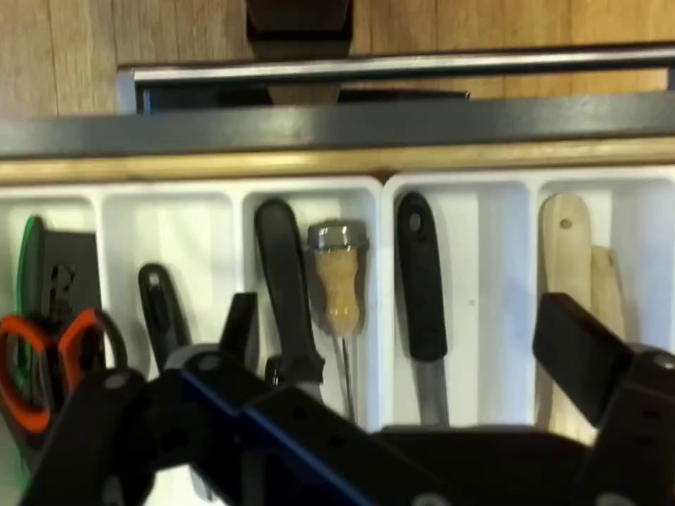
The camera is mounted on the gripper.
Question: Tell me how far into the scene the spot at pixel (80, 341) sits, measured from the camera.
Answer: 35.3 centimetres

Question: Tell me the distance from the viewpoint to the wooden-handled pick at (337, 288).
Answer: 35.0 centimetres

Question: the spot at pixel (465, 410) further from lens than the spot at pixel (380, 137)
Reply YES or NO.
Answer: YES

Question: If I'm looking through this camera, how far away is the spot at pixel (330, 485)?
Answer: 7.6 centimetres

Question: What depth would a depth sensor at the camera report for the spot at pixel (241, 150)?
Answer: 31.3 centimetres

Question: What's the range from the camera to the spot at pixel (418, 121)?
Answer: 30.9 centimetres

